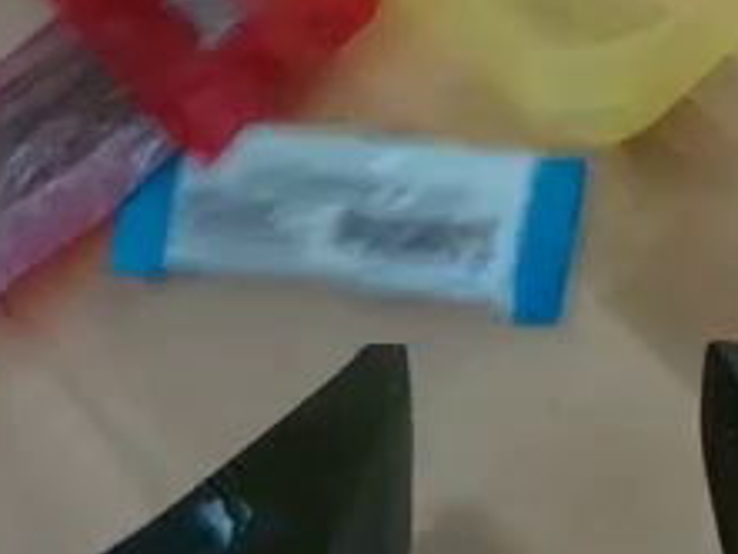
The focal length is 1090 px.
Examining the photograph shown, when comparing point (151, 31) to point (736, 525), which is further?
point (151, 31)

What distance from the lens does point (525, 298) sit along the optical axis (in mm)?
205

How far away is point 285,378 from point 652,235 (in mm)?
78

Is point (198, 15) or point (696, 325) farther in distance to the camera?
point (198, 15)

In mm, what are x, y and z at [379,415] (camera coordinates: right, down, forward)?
(1, 11, 88)

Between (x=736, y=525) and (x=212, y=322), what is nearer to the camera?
(x=736, y=525)

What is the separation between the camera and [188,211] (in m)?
0.222

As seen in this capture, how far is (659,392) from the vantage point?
0.668 feet

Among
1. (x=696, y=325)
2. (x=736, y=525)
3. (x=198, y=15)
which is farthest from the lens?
(x=198, y=15)

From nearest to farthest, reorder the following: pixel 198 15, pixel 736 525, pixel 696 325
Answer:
pixel 736 525 < pixel 696 325 < pixel 198 15

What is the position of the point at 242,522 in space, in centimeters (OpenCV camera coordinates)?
(-0.8, 1.5, 7.1)

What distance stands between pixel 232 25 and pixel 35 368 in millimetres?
80

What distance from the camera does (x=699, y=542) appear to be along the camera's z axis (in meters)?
0.196

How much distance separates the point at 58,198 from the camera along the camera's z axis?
228mm

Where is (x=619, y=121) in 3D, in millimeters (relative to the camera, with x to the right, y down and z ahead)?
(47, -29, 200)

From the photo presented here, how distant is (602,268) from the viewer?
0.211 m

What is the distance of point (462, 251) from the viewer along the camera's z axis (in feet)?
0.681

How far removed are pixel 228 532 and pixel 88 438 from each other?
0.161 metres

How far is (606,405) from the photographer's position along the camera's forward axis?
0.673 feet

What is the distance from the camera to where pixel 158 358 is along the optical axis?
0.737ft

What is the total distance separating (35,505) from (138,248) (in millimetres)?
54
